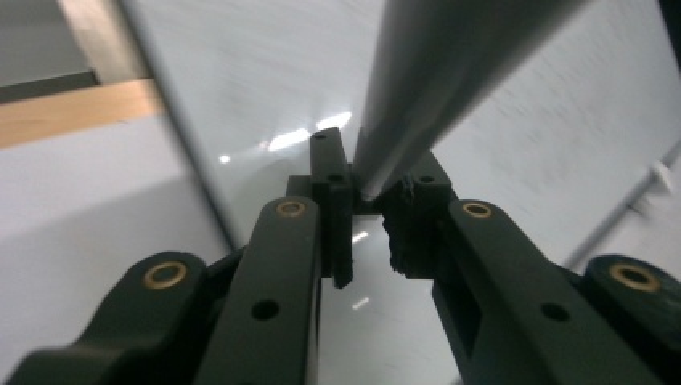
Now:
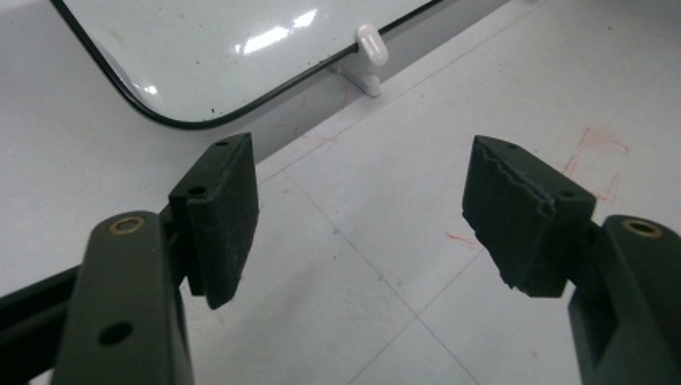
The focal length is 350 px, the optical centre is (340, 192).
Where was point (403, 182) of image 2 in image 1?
out of view
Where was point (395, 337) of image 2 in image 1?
out of view
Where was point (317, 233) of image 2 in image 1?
out of view
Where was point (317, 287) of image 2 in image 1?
out of view
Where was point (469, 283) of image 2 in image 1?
out of view
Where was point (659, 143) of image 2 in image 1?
out of view
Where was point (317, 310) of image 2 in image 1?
out of view
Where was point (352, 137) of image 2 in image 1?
out of view
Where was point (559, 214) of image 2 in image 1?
on the gripper
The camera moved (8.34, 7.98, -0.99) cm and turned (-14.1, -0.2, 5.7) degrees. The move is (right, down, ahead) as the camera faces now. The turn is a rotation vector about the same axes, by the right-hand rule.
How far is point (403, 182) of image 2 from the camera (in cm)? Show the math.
In image 1: out of view, so can't triangulate
Depth ≈ 17.6 cm
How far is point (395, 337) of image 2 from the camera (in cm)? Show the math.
In image 1: out of view, so can't triangulate
Depth ≈ 13.9 cm
